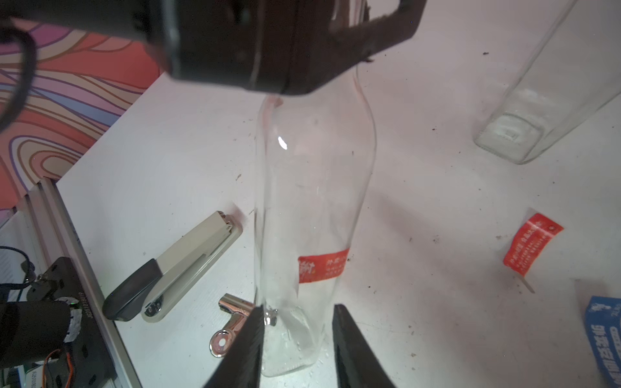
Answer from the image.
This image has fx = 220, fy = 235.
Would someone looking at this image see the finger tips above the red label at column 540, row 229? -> No.
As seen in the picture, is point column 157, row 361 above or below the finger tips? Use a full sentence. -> Point column 157, row 361 appears below the finger tips in the picture.
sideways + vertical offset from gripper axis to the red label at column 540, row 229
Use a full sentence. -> In the tool frame, pointing the fingers straight at the red label at column 540, row 229 calls for a shift of 21.7 cm to the right and 2.8 cm down.
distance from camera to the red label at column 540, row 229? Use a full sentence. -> The camera depth at the red label at column 540, row 229 is 19.7 cm.
